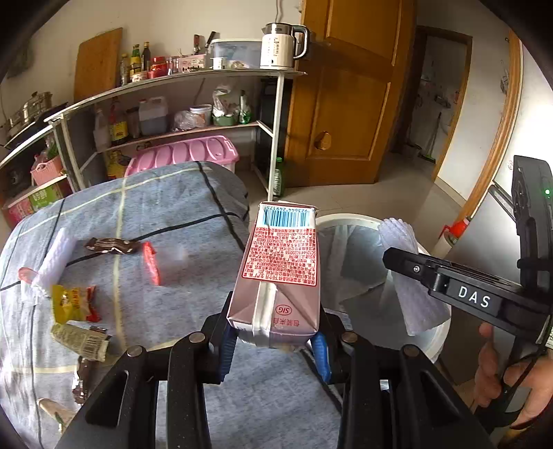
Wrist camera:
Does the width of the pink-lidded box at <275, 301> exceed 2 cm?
Yep
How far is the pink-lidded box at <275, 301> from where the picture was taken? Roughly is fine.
8 cm
